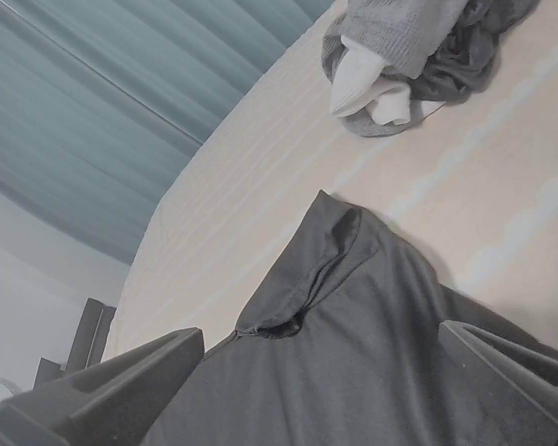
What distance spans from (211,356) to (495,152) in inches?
13.61

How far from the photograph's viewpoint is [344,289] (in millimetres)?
188

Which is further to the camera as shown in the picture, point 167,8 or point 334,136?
point 167,8

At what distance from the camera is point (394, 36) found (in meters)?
0.145

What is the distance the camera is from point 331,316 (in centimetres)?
18.7

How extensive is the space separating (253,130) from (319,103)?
0.272m

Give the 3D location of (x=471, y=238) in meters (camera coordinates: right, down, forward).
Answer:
(0.117, 0.012, 0.132)

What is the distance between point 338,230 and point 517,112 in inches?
6.65

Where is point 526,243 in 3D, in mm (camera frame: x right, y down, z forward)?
(133, 15, 103)

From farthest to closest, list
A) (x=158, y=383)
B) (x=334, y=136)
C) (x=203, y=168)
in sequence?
(x=203, y=168) > (x=334, y=136) > (x=158, y=383)

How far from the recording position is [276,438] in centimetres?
17.1

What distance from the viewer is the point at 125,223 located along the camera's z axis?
80.18 inches

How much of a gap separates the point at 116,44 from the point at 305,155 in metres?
1.516

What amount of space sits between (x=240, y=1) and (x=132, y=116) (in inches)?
36.19

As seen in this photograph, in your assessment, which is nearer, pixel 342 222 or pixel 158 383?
pixel 158 383

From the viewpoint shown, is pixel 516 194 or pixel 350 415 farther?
pixel 350 415

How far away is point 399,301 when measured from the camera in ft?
0.466

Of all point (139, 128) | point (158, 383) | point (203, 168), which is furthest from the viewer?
point (139, 128)

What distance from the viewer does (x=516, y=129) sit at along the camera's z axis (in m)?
0.127

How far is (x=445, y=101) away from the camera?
187mm

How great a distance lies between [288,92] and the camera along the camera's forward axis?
568 millimetres

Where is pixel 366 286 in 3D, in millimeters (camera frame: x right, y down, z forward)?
(60, 45, 173)

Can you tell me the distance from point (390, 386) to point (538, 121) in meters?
0.199
